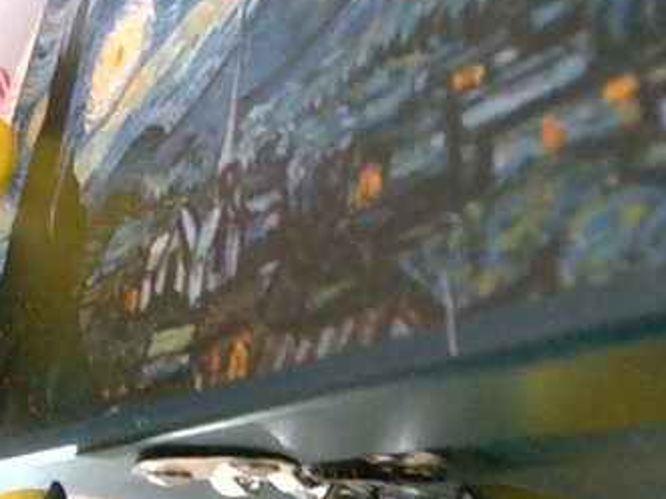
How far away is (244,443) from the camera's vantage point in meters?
0.079

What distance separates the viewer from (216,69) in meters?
0.094

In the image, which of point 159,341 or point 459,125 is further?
point 159,341

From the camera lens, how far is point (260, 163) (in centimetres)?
8.0

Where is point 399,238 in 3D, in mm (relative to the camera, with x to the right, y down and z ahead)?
(5, -1, 61)

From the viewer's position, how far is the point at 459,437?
0.233ft

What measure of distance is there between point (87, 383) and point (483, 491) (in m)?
0.046

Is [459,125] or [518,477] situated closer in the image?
[459,125]

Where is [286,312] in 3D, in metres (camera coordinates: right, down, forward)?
(-0.004, 0.005, 0.068)

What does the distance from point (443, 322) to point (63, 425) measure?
0.183 feet

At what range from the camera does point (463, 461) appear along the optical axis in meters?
0.082

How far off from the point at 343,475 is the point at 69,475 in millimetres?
39

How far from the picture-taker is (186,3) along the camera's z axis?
10.8cm

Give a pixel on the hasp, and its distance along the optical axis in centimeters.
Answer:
[274, 469], 8.6 centimeters

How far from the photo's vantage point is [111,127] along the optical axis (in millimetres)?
113

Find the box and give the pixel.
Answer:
(514, 49)

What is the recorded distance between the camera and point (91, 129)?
0.389 feet

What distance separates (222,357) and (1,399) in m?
0.054

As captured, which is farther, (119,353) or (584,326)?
(119,353)
